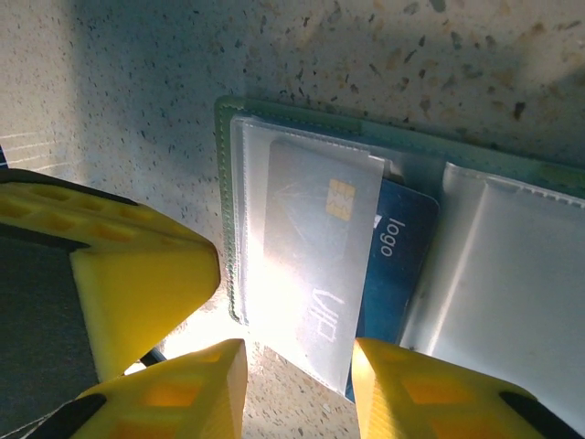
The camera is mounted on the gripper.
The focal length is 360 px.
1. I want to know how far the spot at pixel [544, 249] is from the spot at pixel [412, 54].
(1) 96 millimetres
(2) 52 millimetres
2
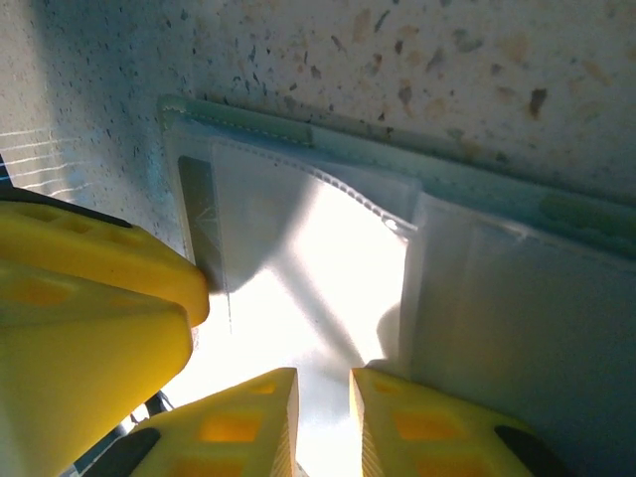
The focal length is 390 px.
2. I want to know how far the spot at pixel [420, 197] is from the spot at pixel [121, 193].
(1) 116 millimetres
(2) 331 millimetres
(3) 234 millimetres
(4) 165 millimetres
4
